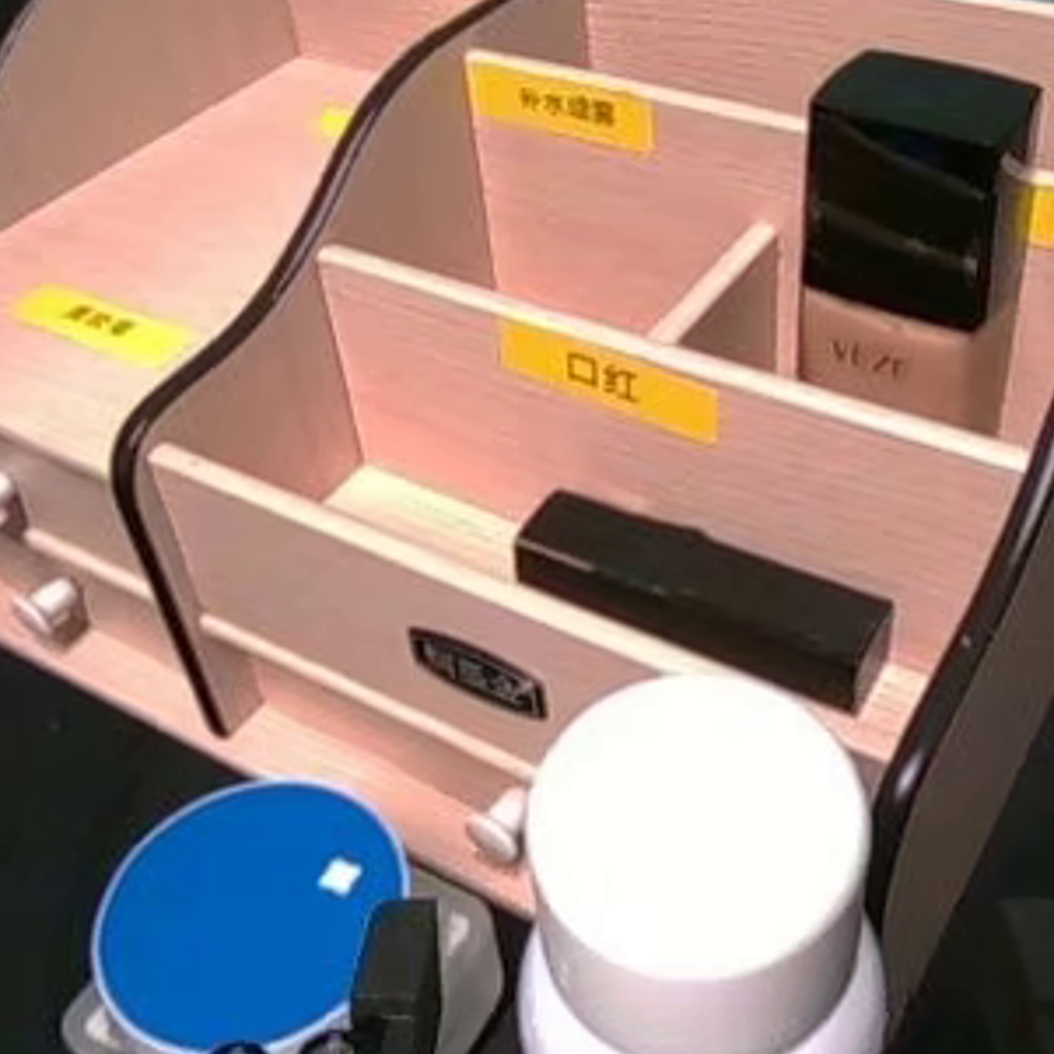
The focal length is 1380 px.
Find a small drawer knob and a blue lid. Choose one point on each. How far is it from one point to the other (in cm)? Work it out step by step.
Small drawer knob: at (50, 611), depth: about 33.4 cm
Blue lid: at (229, 929), depth: about 23.1 cm
Offset across the image: about 8.8 cm
Depth offset = 33.4 - 23.1 = 10.3 cm
Distance = sqrt(offset across the image^2 + depth offset^2) = sqrt(8.8^2 + 10.3^2) = 13.5 cm
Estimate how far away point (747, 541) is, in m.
0.279
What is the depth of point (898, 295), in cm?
26.3
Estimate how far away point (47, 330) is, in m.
0.318
